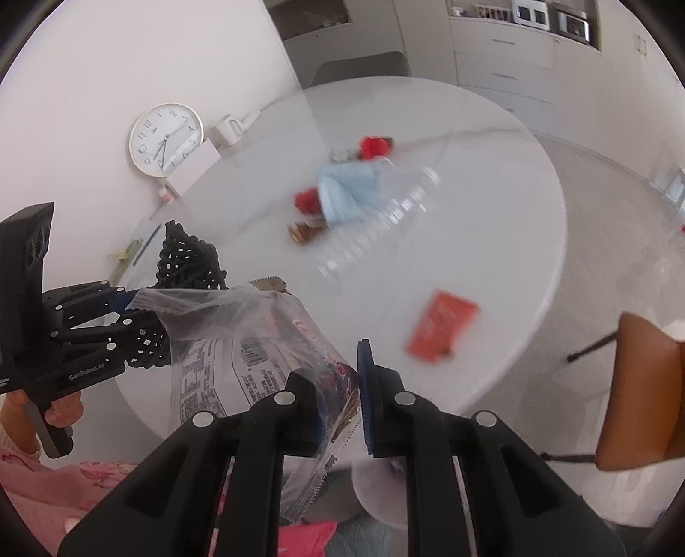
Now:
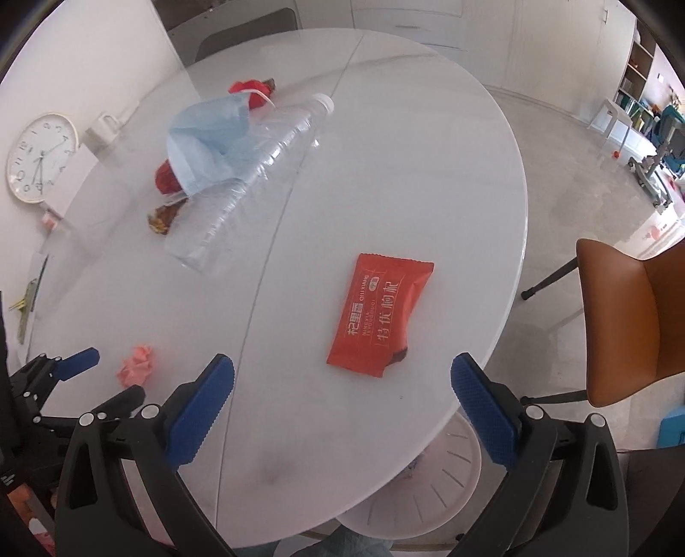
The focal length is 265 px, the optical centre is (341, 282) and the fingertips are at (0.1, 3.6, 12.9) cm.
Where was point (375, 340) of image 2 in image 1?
[437, 344]
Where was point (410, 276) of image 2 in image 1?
[464, 310]
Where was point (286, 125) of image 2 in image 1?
[404, 193]
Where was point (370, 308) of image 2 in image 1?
[437, 325]
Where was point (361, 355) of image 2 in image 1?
[426, 349]
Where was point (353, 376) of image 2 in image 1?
[418, 360]
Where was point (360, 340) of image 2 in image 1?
[428, 341]
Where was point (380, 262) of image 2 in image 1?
[448, 297]
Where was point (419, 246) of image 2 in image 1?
[474, 291]
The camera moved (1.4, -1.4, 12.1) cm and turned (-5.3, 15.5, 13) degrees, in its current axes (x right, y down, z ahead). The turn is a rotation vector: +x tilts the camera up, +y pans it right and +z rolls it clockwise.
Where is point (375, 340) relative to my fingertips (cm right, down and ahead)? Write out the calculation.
Same point in image 1: (437, 344)
Lens distortion: small
Without the rotation = (437, 344) rotated by (5.3, -15.5, -13) degrees = (369, 302)
Shift in y = 302 - 340 = -38 px
Pixels from centre = 302 - 282 = 20 px
Depth = (focal length × move down - pixels from centre × move ahead) / shift = (265 × (-1.4) - 20 × 12.1) / (-38) = (-371 - 242) / (-38) = -613 / (-38) = 16.1 cm
Right of the camera = (x - centre x) × depth / focal length = (375 - 341) × 16.1 / 265 = 2.1 cm
Down from the camera = (y - centre y) × depth / focal length = (340 - 282) × 16.1 / 265 = 3.5 cm
Offset = (right, down, depth) - fingertips = (2.1, 3.5, 16.1) - (0.1, 3.6, 12.9) = (2.0, -0.1, 3.2) cm
Would the fingertips close on that exact spot? no
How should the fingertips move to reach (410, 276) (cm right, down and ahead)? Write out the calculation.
Same point in image 1: (464, 310)
Lens distortion: too large to triangulate
Depth by eye ≈ 16.6 cm
Right of the camera = (x - centre x) × depth / focal length = (410 - 341) × 16.6 / 265 = 4.3 cm
Down from the camera = (y - centre y) × depth / focal length = (276 - 282) × 16.6 / 265 = -0.4 cm
Offset = (right, down, depth) - fingertips = (4.3, -0.4, 16.6) - (0.1, 3.6, 12.9) = (4.2, -4.0, 3.7) cm
Would the fingertips close on that exact spot? no
